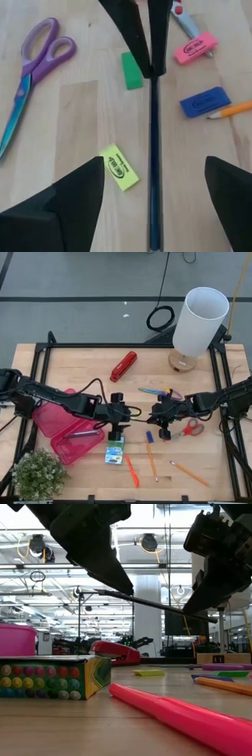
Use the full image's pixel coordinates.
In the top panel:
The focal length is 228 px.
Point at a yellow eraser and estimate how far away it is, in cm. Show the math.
Pixel: (118, 166)
Edges: (106, 148), (131, 185)
Span in pixels = √((131 - 106)² + (185 - 148)²) = 45 px
Actual span ≈ 4.6 cm
Distance = focal length × actual span / span in pixels = 228 × 4.6 / 45 = 23.3 cm
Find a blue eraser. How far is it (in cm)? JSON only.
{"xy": [205, 101], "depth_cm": 23.5}
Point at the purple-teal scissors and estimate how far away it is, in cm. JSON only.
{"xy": [29, 80], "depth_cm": 28.1}
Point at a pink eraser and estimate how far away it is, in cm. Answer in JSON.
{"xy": [194, 48], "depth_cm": 25.8}
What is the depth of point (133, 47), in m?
0.150
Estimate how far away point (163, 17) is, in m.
0.138
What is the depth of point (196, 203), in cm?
20.6
